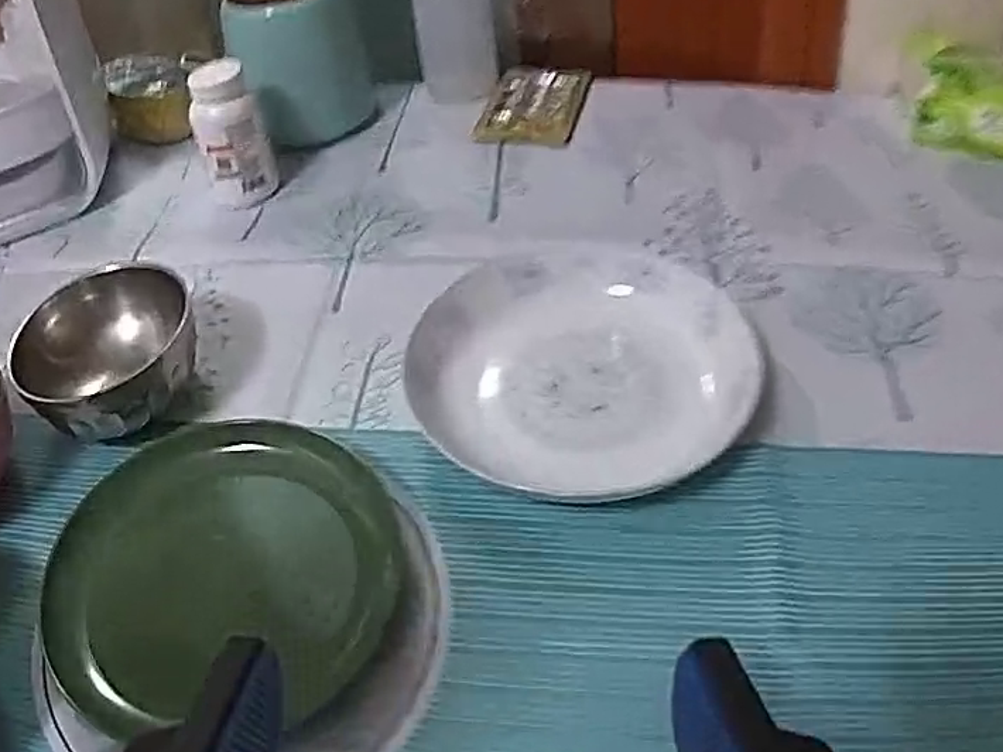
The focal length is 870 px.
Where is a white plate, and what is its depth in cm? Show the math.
Pixel: (579, 378)
Endpoints: (404, 376), (763, 376)
Size in pixels = 763 - 404 = 359 px
Real size ≈ 18.0 cm
Depth = focal length × real size / size in pixels = 870 × 18.0 / 359 = 43.6 cm
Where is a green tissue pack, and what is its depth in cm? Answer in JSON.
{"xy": [979, 103], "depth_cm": 55.4}
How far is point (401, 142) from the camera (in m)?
0.632
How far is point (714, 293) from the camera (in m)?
0.444
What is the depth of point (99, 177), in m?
0.611
